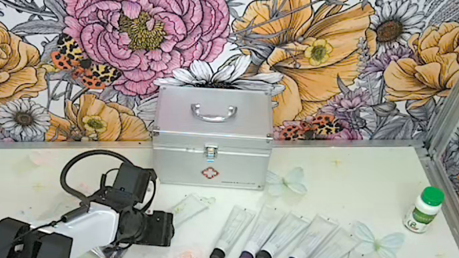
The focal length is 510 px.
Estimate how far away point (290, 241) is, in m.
1.052
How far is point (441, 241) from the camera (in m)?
1.062
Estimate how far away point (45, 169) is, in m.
1.207
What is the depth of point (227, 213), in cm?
110.6
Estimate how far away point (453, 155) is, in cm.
121.4
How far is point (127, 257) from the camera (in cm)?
103.4
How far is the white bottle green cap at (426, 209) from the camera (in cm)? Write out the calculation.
Endpoints: (412, 231), (440, 187)
True span ≈ 11.1 cm
Span in the image = √((440 − 412)² + (231 − 187)²) = 52 px
Distance = focal length × true span ÷ span in the image = 510 × 11.1 ÷ 52 = 108.9 cm
